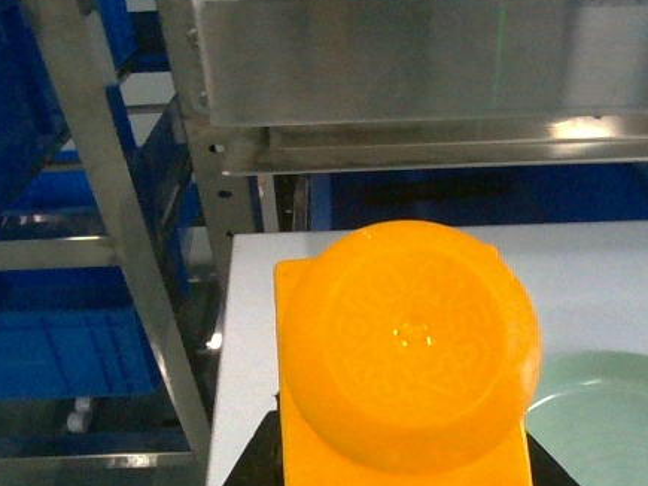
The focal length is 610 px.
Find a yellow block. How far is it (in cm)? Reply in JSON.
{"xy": [408, 331], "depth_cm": 6.5}
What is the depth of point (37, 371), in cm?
89.8
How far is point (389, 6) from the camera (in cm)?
30.0
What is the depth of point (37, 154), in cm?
66.7
